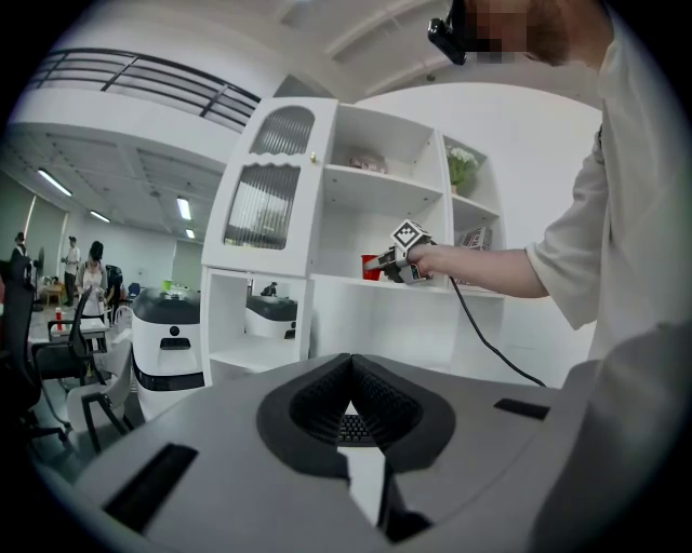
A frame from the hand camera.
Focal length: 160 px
How far does the camera sit from the point at (289, 200), in m? 0.402
How far does the point at (255, 192) lie from the point of view of this shot, in m? 0.397
Is the camera more than 0.4 metres away from the point at (474, 196)? yes
